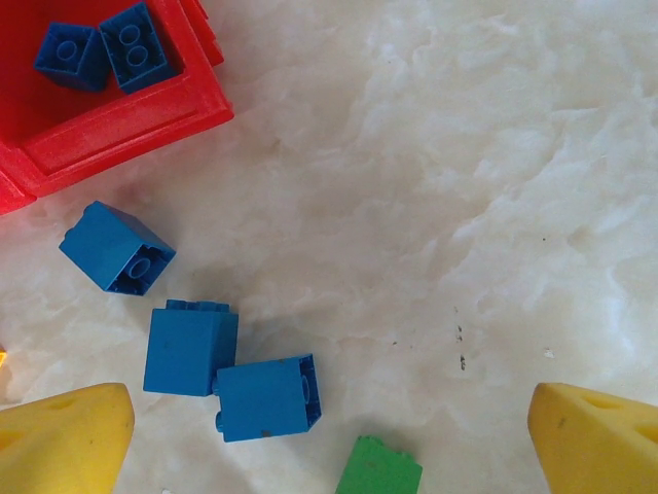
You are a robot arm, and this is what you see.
1. If a flashlight at the blue brick at (268, 398) were aimed straight at the blue lego at (110, 246), which way across the photo would its beam point, left or right?
left
2. If the green brick at (375, 470) were stacked directly on top of the blue brick at (268, 398), which way would the green brick at (375, 470) have to shift sideways in the image: left or right?
left
3. If you read the image row by row starting at the top edge, which of the blue lego at (110, 246) or the blue brick at (268, 398) comes up first?
the blue lego
4. Scanning this photo from top to bottom, which of the green brick at (375, 470) or the blue lego at (110, 246) do you reach last?
the green brick
5. In this photo, which edge of the blue lego at (110, 246) faces toward the green brick at (375, 470): right or left?
right
